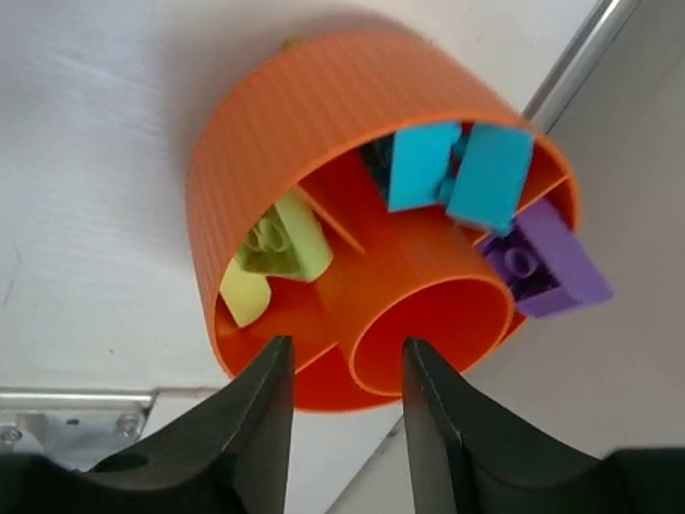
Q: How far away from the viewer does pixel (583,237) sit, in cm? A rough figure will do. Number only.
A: 35
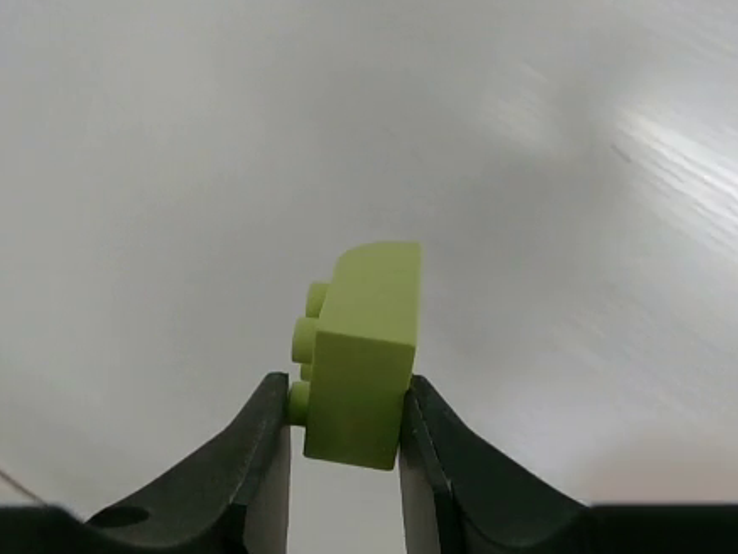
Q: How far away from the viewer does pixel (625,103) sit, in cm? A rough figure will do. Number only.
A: 30
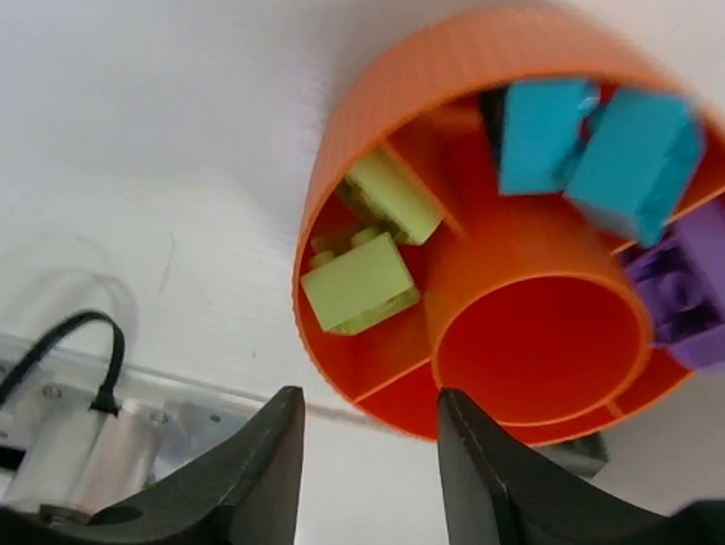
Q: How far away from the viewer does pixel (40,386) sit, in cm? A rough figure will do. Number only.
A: 32
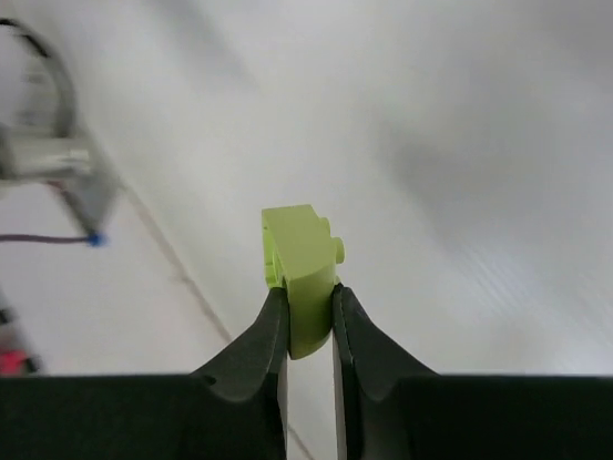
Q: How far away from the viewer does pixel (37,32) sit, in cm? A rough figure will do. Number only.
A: 55
